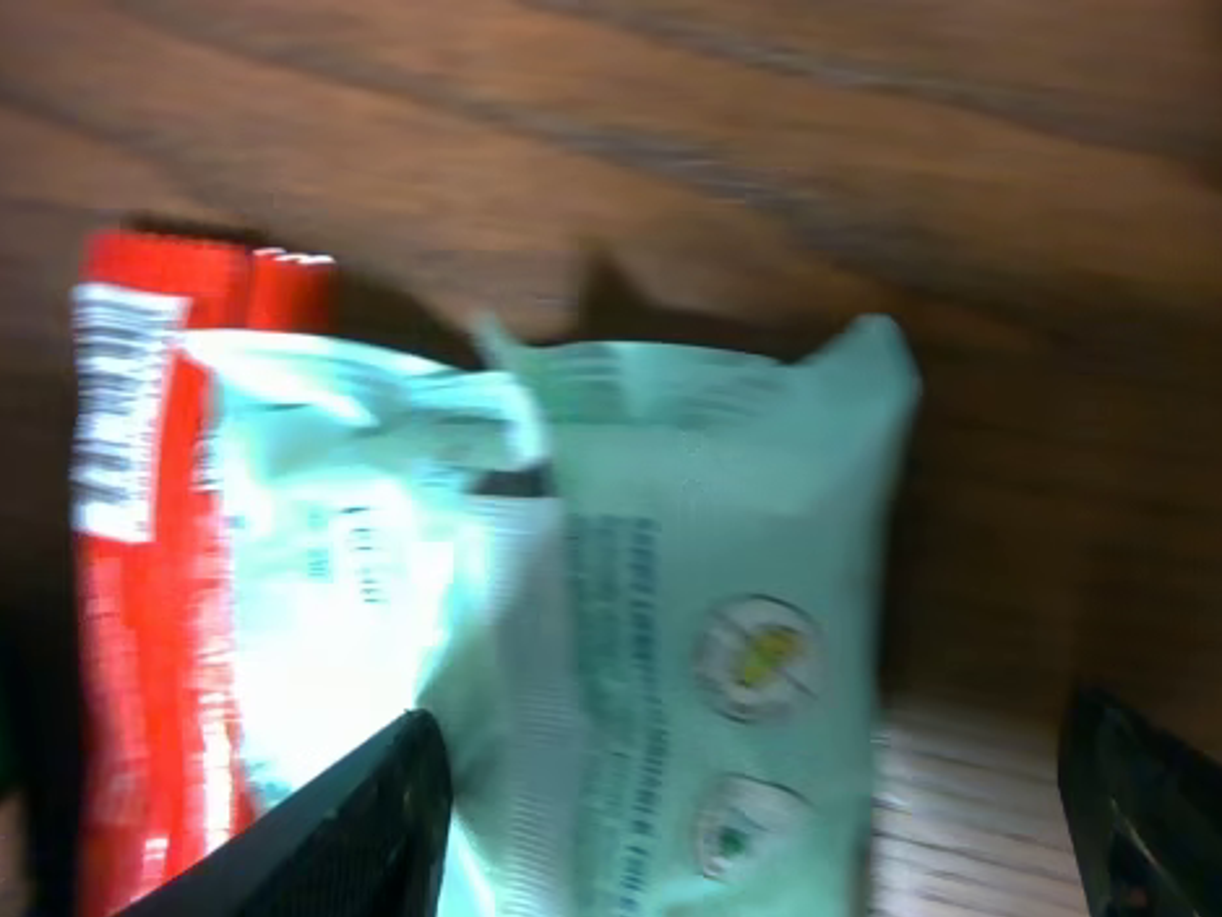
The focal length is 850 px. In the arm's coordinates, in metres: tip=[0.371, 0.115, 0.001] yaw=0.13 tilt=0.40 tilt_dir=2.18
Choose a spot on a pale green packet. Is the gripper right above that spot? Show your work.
Pale green packet: pixel (725, 446)
Where the gripper would land: (735, 775)
Error right in the picture ≈ -0.001 m
Error up in the picture ≈ 0.037 m
Picture right, in the arm's axes = (cos(yaw), sin(yaw)) = (cos(0.13), sin(0.13)) = (0.992, 0.130)
Picture up, in the arm's axes = (-sin(yaw), cos(yaw)) = (-0.130, 0.992)
Move = error right × picture right + error up × picture up = -0.001 × (0.992, 0.130) + 0.037 × (-0.130, 0.992) = (-0.006, 0.037) m
Target = tip + move = (0.371, 0.115) + (-0.006, 0.037) = (0.365, 0.152) m
Length of the move = √((-0.006)² + 0.037²) = 0.037 m
Lined up (within 0.02 m)? 0.037 ≥ 0.02, so no
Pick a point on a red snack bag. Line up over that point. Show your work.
Red snack bag: pixel (162, 285)
Where the gripper would land: (735, 775)
Error right in the picture ≈ -0.076 m
Error up in the picture ≈ 0.056 m
Picture right, in the arm's axes = (cos(yaw), sin(yaw)) = (cos(0.13), sin(0.13)) = (0.992, 0.130)
Picture up, in the arm's axes = (-sin(yaw), cos(yaw)) = (-0.130, 0.992)
Move = error right × picture right + error up × picture up = -0.076 × (0.992, 0.130) + 0.056 × (-0.130, 0.992) = (-0.083, 0.046) m
Target = tip + move = (0.371, 0.115) + (-0.083, 0.046) = (0.288, 0.161) m
Length of the move = √((-0.083)² + 0.046²) = 0.095 m
Lined up before moving (within 0.02 m)? 0.095 ≥ 0.02, so no
